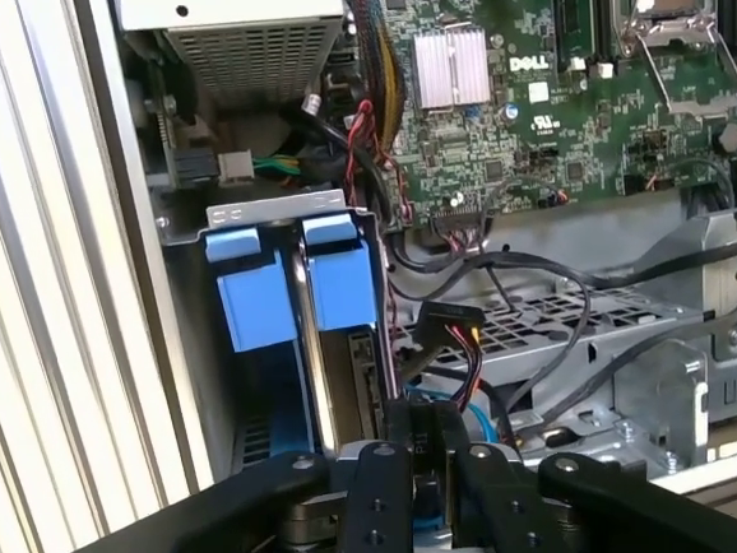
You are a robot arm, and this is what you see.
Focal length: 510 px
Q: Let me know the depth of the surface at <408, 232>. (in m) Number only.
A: 0.318
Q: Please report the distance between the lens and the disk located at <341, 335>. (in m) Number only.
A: 0.178
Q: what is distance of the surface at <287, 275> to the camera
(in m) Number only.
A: 0.172
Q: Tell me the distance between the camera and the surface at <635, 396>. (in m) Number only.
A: 0.249
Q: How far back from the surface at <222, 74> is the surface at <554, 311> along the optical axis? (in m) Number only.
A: 0.108
